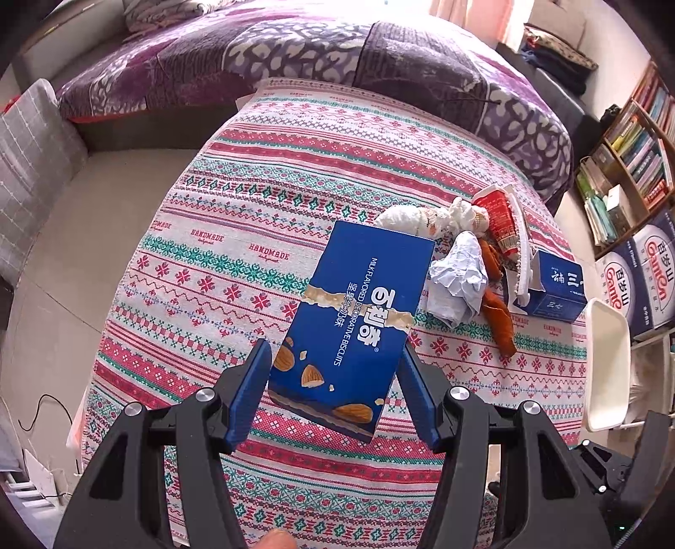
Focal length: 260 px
the biscuit box near <336, 361> physical width (m): 0.050
greater camera distance (the small blue box near <556, 286>, the biscuit box near <336, 361>): small blue box
